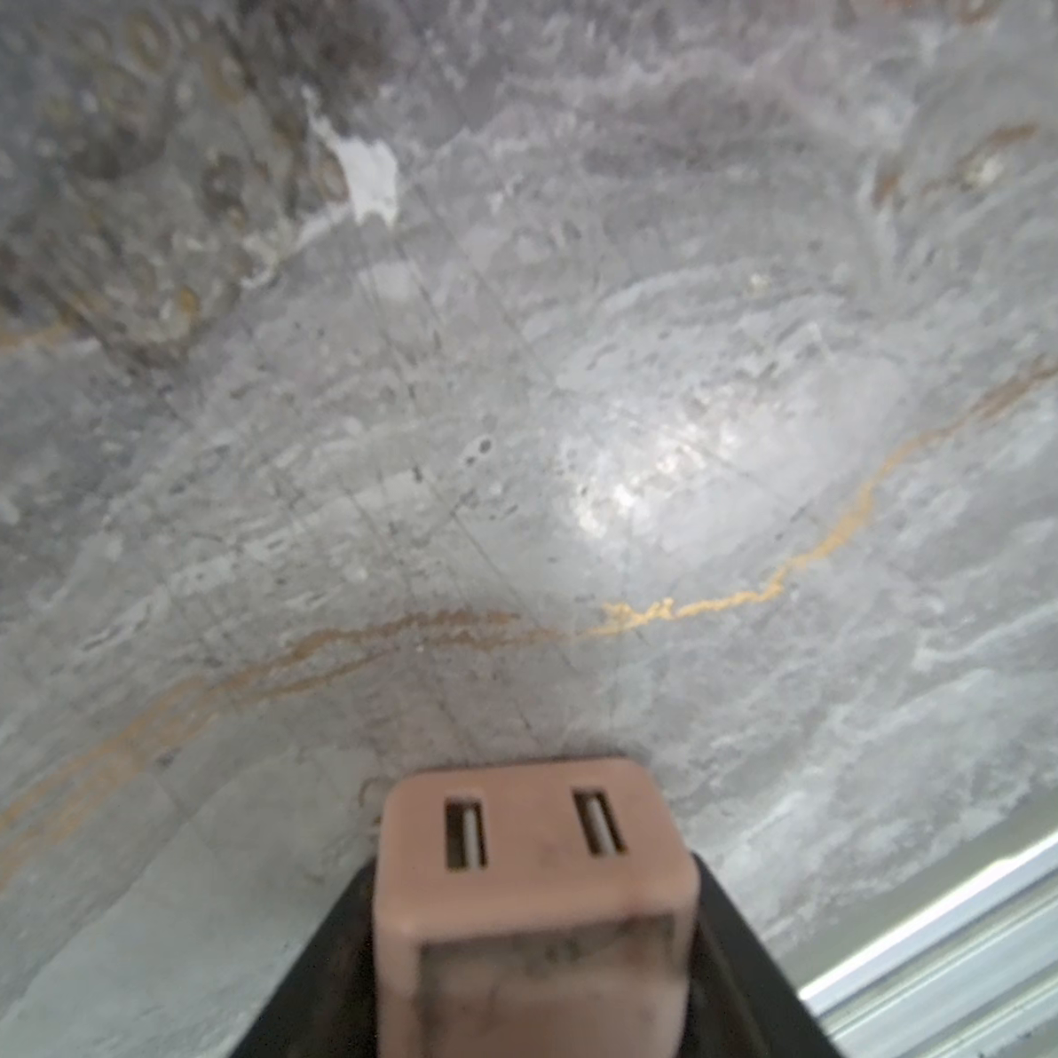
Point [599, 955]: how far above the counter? ~26 mm
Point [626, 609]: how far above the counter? ~0 mm
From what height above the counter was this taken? ~73 mm
